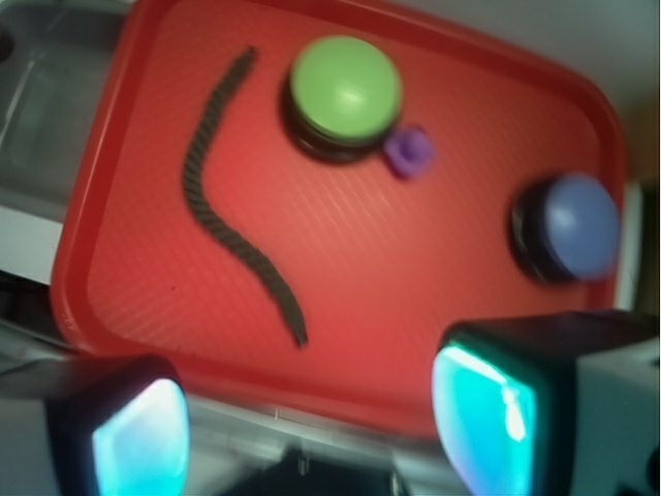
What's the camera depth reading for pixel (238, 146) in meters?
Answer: 0.241 meters
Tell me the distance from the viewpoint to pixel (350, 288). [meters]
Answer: 0.242 meters
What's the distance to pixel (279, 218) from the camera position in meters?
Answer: 0.240 meters
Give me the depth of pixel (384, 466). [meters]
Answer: 0.219 meters
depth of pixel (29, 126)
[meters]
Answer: 0.230 meters
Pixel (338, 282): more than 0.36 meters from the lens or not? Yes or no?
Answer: no
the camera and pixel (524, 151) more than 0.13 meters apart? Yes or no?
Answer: yes
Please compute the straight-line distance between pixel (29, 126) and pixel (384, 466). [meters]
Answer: 0.346 meters
